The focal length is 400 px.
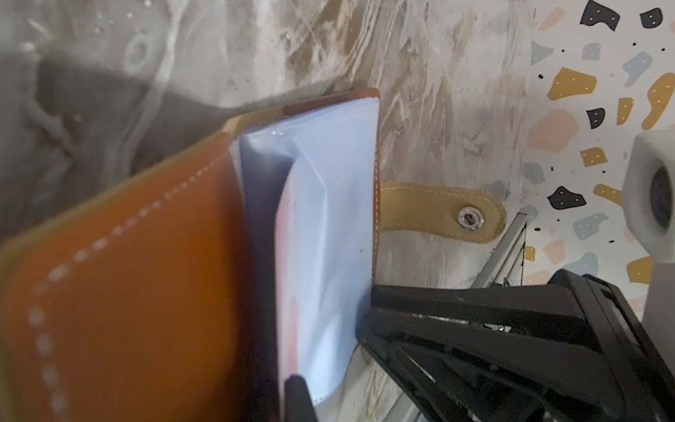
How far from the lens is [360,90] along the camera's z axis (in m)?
0.16

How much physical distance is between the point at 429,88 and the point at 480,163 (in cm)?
14.5

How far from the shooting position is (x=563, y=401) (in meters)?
0.15

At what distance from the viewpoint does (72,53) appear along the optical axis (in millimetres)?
67

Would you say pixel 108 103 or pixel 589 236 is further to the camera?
pixel 589 236

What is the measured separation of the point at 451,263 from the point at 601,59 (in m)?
0.43

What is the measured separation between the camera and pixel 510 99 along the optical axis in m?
0.45

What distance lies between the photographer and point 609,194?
614 mm

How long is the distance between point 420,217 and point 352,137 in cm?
5.3

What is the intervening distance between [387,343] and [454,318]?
0.03 metres

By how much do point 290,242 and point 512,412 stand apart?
0.359 ft

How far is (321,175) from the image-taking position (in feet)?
0.42

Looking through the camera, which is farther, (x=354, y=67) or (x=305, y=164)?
(x=354, y=67)

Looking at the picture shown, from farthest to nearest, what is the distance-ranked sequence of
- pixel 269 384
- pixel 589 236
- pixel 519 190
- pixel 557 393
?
pixel 589 236
pixel 519 190
pixel 557 393
pixel 269 384

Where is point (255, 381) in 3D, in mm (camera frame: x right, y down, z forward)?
(-19, 36, 95)

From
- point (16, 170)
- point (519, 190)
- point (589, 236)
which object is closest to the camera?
point (16, 170)

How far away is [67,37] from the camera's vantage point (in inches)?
2.61

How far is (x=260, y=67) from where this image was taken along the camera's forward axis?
0.11 metres

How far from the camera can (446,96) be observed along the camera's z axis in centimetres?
26.1

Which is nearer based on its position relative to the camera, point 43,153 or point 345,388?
point 43,153

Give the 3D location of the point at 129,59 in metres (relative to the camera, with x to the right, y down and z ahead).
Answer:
(-0.044, -0.029, 0.077)

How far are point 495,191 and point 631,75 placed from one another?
0.29 metres

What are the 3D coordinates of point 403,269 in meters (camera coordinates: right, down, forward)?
(0.034, 0.029, 0.234)
